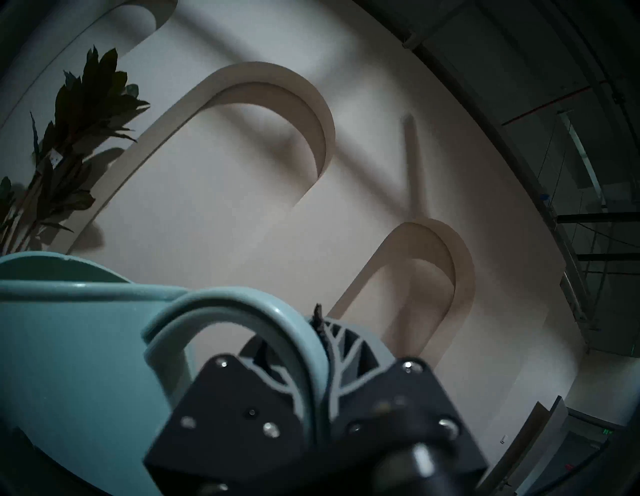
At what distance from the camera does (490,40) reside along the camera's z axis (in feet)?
7.12

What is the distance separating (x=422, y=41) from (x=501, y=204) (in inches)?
52.24

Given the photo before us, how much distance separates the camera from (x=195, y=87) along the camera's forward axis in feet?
3.67

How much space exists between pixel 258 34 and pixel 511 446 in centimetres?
428.7

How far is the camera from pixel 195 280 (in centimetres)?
126.9

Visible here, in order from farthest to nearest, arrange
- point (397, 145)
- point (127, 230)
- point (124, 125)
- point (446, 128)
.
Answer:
point (446, 128), point (397, 145), point (127, 230), point (124, 125)

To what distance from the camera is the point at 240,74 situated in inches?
50.06

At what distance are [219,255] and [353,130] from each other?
102.3 cm

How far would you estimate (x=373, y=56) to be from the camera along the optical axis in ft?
4.61

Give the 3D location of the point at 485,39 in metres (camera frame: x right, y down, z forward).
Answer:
(1.958, -2.410, 2.181)

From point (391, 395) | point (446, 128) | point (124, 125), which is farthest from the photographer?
point (446, 128)

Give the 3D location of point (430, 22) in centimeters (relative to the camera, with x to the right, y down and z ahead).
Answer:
(93.2, -183.7, 161.2)

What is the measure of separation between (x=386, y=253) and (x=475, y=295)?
0.68 meters

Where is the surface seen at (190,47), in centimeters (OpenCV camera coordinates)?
(-68.1, -107.8, 110.3)

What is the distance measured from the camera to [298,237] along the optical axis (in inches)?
48.48

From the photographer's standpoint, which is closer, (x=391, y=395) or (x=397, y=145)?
(x=391, y=395)

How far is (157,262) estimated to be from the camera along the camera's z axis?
1.22 m

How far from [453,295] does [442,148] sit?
1044 mm

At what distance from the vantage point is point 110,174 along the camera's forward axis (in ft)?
3.43

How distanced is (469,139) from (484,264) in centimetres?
89.1

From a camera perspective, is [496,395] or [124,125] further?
[496,395]

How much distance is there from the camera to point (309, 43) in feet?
4.24

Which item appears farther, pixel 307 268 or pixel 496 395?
pixel 496 395
